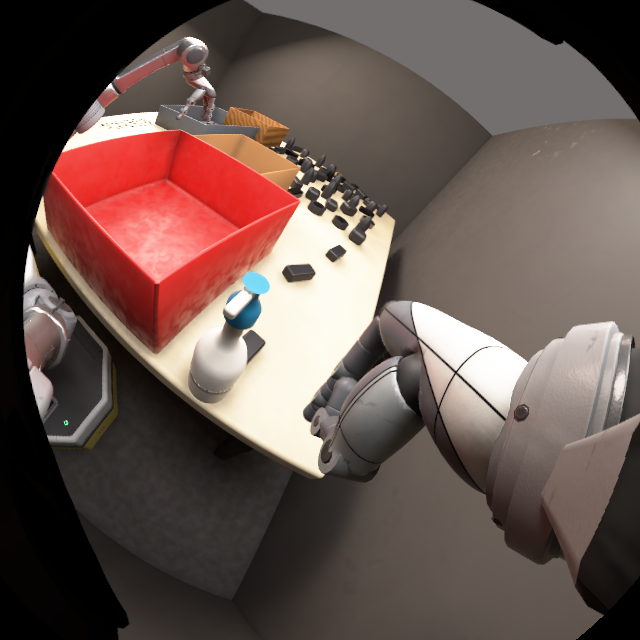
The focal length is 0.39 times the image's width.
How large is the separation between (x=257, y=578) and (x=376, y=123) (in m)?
3.587

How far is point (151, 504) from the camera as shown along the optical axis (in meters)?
0.659

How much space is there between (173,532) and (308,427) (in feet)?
2.911

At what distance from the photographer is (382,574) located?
1.082ft

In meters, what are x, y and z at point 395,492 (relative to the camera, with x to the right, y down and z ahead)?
(0.199, 0.455, 0.520)

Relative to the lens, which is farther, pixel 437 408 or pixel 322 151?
pixel 322 151

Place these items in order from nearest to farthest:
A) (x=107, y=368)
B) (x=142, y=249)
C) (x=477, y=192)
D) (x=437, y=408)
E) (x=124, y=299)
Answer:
(x=437, y=408)
(x=124, y=299)
(x=142, y=249)
(x=107, y=368)
(x=477, y=192)

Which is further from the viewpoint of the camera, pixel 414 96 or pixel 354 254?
pixel 414 96

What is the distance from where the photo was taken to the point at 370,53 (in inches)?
58.57

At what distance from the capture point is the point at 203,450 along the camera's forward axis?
37.18 inches

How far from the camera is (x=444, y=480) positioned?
16.83 inches

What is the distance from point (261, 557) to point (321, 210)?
1.673 metres

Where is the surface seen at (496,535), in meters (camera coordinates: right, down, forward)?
(0.306, 0.374, 0.229)

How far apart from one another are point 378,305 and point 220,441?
1.351 m

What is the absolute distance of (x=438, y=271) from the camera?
118.9 cm

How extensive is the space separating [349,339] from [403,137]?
251.2cm

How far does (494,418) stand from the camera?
1.77 inches

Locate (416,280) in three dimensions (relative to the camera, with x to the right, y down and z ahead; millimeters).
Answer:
(580, -238, 1396)

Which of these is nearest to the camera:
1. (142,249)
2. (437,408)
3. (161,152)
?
(437,408)

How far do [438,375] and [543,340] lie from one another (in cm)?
59.6

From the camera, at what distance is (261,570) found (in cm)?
61.1

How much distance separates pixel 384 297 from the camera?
1.750 m

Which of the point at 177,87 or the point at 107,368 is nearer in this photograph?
the point at 107,368
